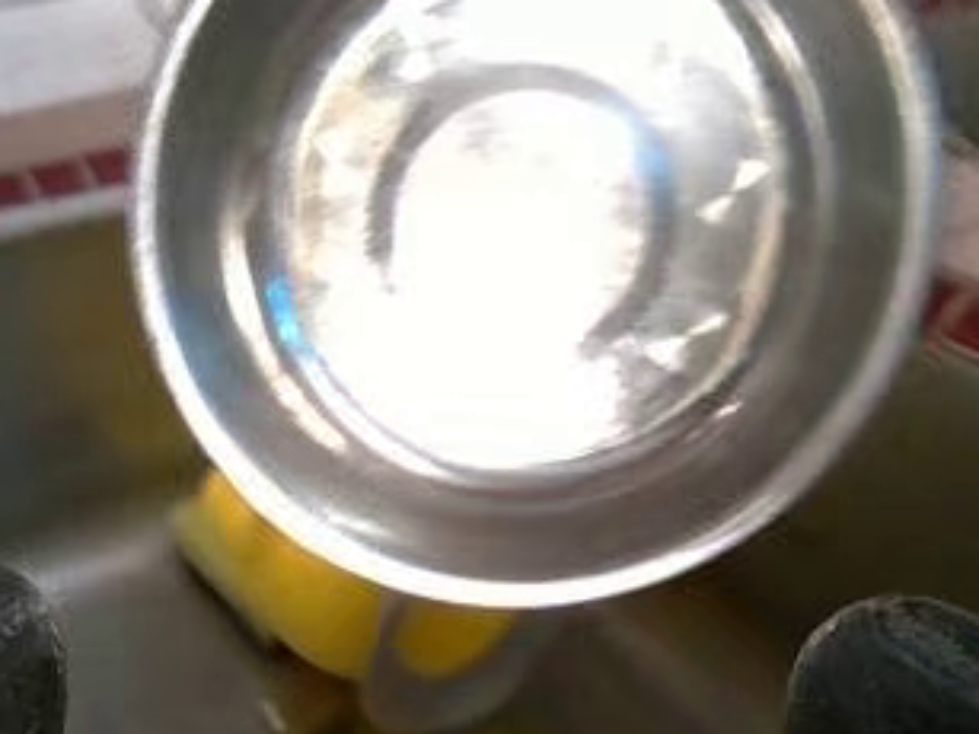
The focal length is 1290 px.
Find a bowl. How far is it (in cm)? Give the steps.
Pixel: (537, 209)
Edge pixels: (189, 2), (863, 422)
Size in the image = √((863 - 189)² + (422 - 2)²) = 794 px
Real size ≈ 15.6 cm
Distance from the camera = focal length · real size / size in the image = 1290 · 15.6 / 794 = 25.3 cm
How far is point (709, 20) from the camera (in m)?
0.255
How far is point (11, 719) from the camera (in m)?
0.089
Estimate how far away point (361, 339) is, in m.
0.287
